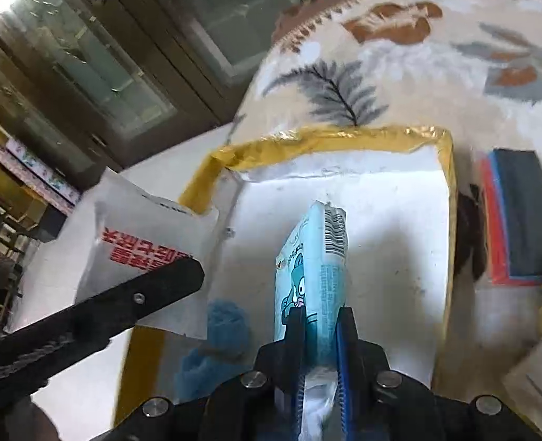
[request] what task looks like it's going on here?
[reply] the gripper seems to be moving a small packet into or out of a box.
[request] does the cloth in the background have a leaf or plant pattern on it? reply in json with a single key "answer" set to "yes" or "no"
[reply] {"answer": "yes"}
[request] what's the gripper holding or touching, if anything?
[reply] it looks like it's holding a light blue packet with a cartoon print between its black fingers.
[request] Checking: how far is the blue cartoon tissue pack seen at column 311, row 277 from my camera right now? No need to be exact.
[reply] 12cm.
